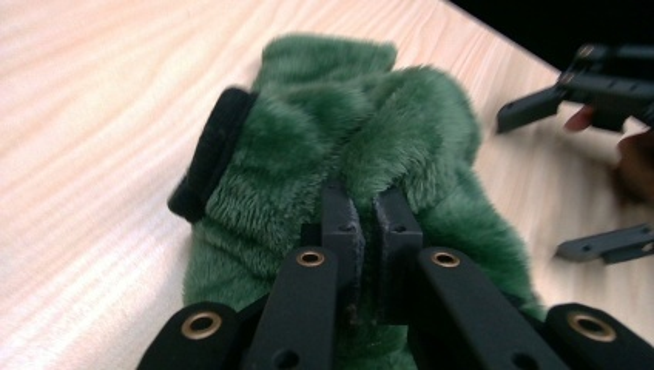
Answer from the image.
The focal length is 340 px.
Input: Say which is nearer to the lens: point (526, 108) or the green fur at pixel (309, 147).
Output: The green fur at pixel (309, 147).
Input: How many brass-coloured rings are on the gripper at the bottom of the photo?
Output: Four rings.
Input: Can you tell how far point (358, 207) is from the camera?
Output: ~9.5 centimetres.
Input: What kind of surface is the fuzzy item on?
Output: It is on a light surface with a wood grain.
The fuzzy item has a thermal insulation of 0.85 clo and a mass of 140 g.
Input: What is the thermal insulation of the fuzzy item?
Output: The fuzzy item's thermal insulation is 0.85 clo.
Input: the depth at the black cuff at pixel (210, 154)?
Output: ~9.1 centimetres.
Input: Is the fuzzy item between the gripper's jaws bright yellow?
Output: No, it's dark green.
